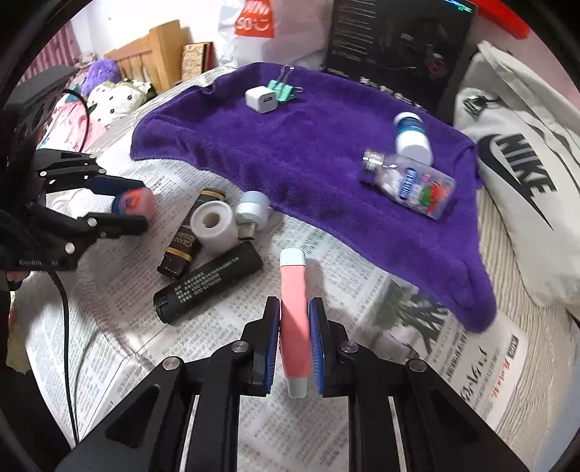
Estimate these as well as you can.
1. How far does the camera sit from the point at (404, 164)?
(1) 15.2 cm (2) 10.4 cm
(1) 15.2 cm
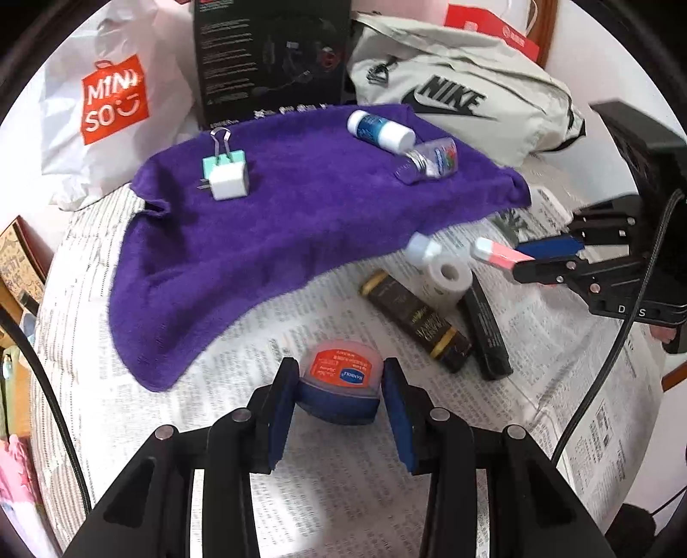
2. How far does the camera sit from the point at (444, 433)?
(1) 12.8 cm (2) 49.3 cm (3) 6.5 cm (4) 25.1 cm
(3) 6.5 cm
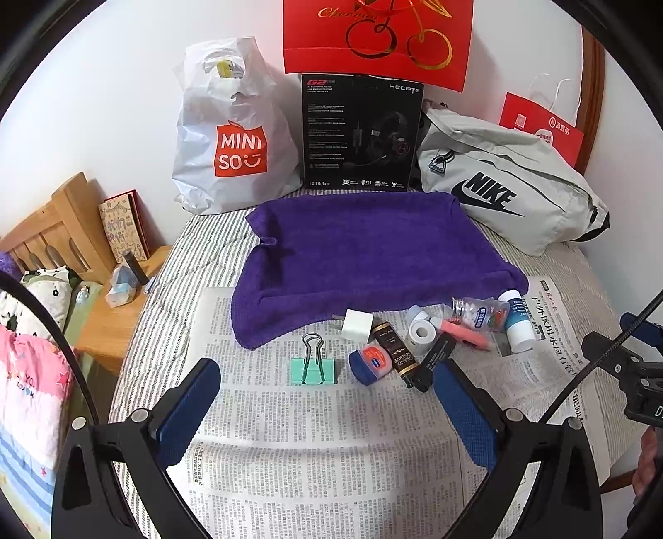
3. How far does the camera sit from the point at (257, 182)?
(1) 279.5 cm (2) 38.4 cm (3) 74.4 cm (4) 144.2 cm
(2) 38.4 cm
